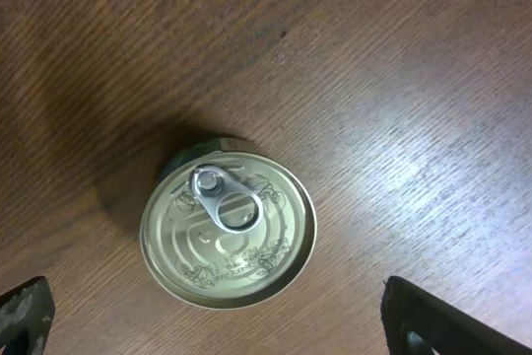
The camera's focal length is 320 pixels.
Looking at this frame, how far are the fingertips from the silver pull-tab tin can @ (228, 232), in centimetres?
4.6 centimetres

